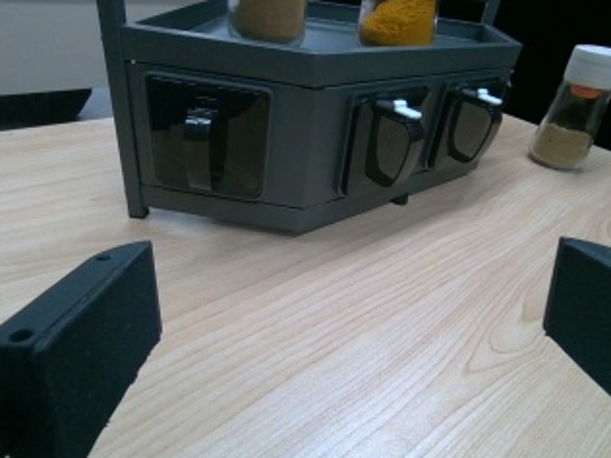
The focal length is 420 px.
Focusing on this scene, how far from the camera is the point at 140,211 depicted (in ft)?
1.241

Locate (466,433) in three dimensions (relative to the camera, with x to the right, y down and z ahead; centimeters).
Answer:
(9.1, 11.5, 23.4)

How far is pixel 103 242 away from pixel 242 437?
0.690ft

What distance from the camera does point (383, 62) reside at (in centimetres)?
33.4

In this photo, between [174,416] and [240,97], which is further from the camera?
[240,97]

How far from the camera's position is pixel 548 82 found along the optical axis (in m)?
1.041

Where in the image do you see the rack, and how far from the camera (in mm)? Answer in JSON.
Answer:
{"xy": [314, 122], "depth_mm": 319}

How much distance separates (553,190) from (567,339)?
1.694ft

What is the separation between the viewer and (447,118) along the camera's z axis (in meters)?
0.421

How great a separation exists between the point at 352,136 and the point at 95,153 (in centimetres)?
31.4

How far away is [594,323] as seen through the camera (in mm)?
85

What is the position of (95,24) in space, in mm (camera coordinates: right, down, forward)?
(-740, -723, 1479)

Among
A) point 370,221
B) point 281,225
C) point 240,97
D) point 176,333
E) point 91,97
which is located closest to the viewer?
point 176,333

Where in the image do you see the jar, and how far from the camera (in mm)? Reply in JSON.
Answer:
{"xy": [579, 107], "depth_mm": 549}

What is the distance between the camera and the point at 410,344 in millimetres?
287

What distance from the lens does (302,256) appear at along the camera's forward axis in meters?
0.362

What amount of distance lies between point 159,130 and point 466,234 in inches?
11.87

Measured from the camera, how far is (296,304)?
1.016 feet

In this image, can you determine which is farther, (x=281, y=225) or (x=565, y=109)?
(x=565, y=109)
